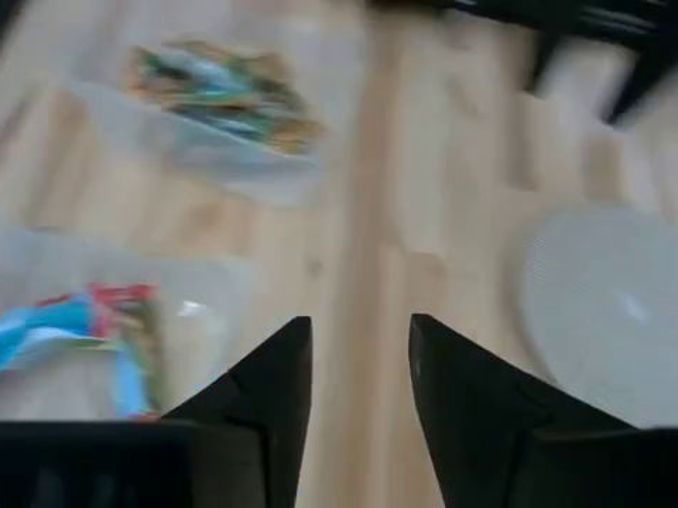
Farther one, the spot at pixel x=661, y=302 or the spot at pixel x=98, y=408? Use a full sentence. Out of the spot at pixel x=661, y=302 and the spot at pixel x=98, y=408, the one further from the camera is the spot at pixel x=661, y=302.
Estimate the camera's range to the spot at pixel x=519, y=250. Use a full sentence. In this image, the depth of the spot at pixel x=519, y=250 is roughly 15.2 inches.
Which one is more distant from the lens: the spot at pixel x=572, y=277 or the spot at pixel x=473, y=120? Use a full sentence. Between the spot at pixel x=572, y=277 and the spot at pixel x=473, y=120, the one lying at greater depth is the spot at pixel x=473, y=120.
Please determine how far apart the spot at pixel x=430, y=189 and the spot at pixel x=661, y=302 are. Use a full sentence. The spot at pixel x=430, y=189 and the spot at pixel x=661, y=302 are 8.3 inches apart.
